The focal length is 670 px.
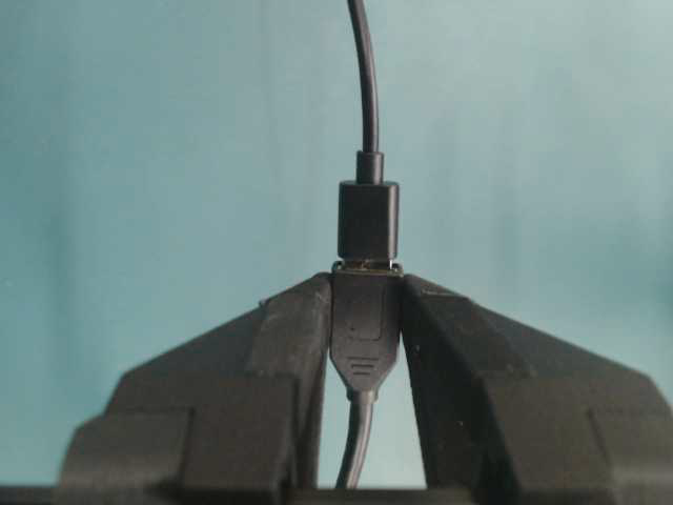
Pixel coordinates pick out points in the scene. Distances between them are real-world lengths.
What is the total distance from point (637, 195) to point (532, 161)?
0.087 meters

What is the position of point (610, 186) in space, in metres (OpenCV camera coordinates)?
(0.148, -0.032, 0.348)

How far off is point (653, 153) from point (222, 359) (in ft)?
1.154

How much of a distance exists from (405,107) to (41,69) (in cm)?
13.9

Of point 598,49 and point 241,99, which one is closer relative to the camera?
point 241,99

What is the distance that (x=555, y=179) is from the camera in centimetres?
32.3

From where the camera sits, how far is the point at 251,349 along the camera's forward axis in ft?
0.298

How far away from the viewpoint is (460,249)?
289 mm

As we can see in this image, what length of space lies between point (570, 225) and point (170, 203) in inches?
7.99

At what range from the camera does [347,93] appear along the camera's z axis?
257 mm

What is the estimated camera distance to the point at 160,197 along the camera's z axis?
21.9 centimetres

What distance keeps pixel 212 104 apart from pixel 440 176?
0.104 meters

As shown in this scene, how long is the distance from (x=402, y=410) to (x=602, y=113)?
0.619ft

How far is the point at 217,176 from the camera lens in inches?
9.05

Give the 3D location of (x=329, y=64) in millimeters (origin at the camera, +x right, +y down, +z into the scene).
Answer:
(2, -69, 253)

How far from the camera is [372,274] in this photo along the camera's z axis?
0.511 ft

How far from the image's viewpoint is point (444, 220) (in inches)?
11.19

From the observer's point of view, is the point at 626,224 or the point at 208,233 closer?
the point at 208,233

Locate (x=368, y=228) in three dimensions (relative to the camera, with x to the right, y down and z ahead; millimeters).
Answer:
(10, -5, 159)

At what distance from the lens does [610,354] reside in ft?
1.136
